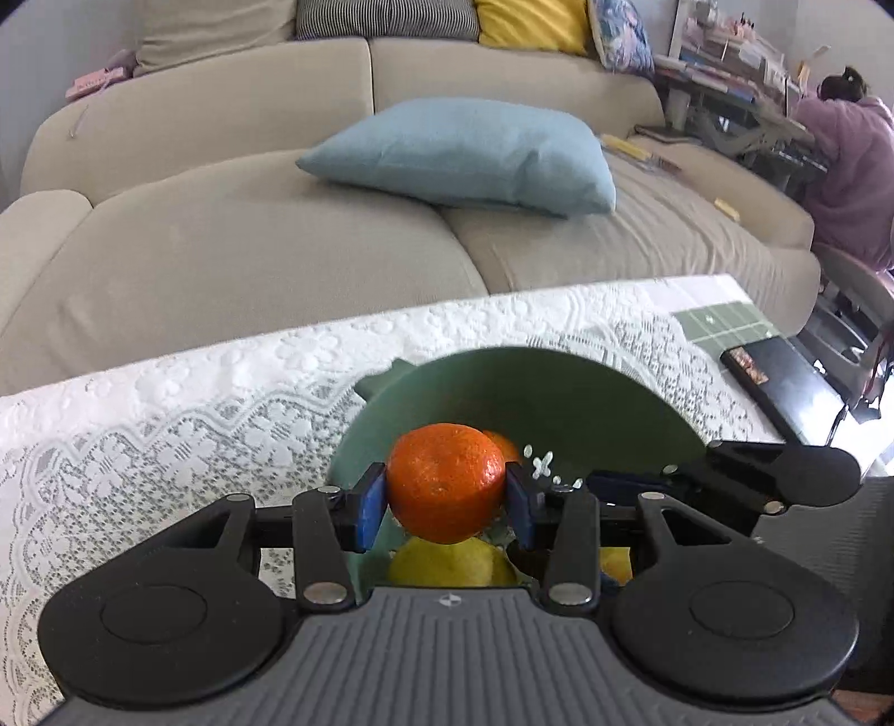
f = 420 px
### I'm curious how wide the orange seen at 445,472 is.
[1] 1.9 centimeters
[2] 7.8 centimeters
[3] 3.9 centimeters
3

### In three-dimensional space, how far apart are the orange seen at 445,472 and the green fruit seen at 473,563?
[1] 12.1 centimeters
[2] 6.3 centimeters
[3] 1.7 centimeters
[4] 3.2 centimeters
2

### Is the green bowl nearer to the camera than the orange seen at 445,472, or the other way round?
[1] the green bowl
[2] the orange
2

